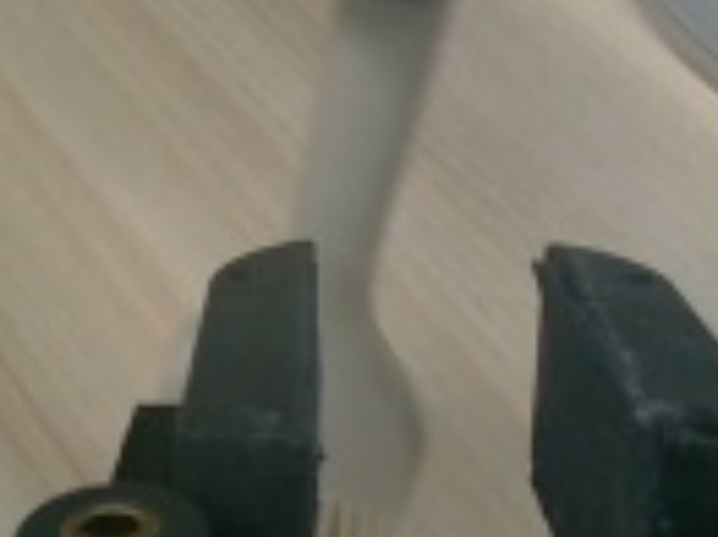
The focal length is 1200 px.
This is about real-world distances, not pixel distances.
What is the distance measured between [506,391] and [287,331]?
88 mm

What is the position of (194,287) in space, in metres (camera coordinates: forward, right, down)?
(0.182, -0.025, 0.003)

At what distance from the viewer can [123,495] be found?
72 millimetres

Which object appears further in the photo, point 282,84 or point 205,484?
point 282,84

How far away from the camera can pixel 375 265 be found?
18.0cm

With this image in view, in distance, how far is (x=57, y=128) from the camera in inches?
7.86

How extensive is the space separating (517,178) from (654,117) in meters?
0.024

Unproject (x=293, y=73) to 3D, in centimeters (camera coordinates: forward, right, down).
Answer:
(19.9, -1.1, -3.3)

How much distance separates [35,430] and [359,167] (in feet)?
0.205

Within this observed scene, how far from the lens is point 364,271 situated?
0.177 meters

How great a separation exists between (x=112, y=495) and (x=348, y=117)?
12.1cm

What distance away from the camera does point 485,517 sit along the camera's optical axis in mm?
161

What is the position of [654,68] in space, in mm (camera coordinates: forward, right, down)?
(192, 47, -32)

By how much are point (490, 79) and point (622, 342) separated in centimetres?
11.9

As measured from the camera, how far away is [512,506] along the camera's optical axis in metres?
0.161

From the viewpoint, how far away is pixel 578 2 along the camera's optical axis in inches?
7.85

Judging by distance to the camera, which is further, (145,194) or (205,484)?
(145,194)

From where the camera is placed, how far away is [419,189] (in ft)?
0.610

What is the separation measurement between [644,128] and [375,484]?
0.070 metres

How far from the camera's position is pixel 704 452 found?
0.068 m
